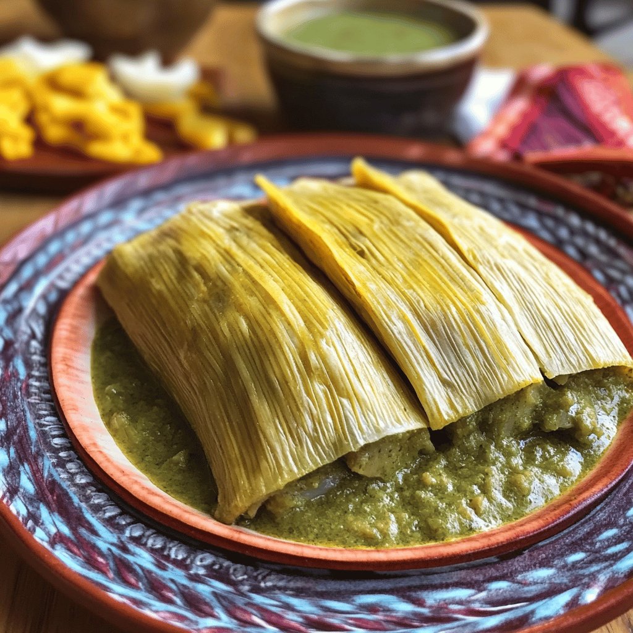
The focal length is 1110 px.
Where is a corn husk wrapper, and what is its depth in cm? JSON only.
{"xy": [253, 350], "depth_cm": 42.9}
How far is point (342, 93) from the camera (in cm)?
62.3
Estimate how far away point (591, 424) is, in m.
0.44
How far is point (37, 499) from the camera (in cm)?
40.9
